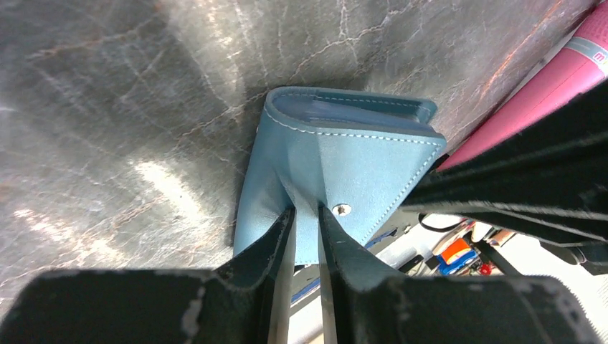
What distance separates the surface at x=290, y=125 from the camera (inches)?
4.1in

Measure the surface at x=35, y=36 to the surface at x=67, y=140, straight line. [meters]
0.028m

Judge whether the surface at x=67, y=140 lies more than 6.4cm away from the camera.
yes

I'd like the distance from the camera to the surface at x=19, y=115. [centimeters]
7.2cm

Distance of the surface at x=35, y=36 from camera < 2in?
no

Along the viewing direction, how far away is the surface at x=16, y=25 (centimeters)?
6.1cm

